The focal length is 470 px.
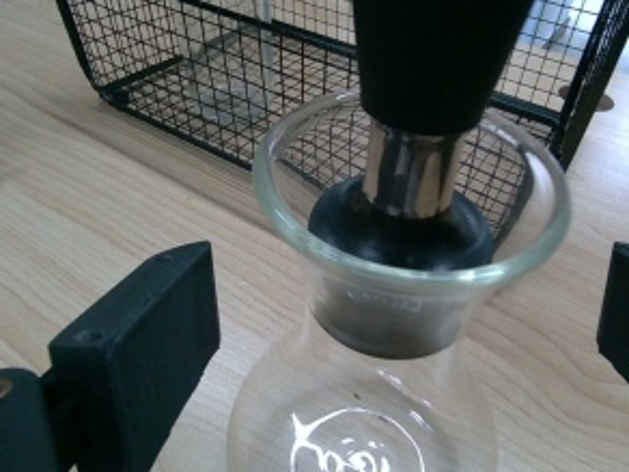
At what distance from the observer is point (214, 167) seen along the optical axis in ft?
1.028

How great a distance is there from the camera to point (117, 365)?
63mm

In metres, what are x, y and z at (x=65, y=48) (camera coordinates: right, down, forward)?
(-0.215, -0.164, 0.435)

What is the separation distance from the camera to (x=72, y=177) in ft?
1.003

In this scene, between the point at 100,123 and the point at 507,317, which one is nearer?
the point at 507,317

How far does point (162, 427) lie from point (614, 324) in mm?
82

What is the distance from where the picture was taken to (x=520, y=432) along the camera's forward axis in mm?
187

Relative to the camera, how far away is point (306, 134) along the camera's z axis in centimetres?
9.1

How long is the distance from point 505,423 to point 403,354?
131 mm

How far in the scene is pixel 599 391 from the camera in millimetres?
199

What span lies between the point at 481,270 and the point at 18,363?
21.7 centimetres

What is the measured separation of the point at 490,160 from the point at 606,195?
0.889 ft

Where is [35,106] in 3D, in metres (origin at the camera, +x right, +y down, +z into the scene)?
(-0.202, -0.094, 0.366)

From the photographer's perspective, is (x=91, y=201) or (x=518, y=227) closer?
(x=518, y=227)

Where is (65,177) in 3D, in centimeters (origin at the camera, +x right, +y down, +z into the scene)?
(-15.1, -3.6, 30.6)

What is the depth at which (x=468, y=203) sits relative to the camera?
8.5 cm

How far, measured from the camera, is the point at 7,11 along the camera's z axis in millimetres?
491

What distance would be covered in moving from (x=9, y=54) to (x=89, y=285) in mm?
289

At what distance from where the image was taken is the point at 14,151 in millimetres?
325

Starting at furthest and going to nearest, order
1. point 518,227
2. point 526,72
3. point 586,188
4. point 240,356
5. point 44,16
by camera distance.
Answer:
point 44,16 → point 526,72 → point 586,188 → point 240,356 → point 518,227

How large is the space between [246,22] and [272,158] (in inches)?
7.38

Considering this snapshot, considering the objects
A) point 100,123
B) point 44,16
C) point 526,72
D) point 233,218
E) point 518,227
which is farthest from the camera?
point 44,16

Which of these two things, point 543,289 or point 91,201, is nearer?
point 543,289
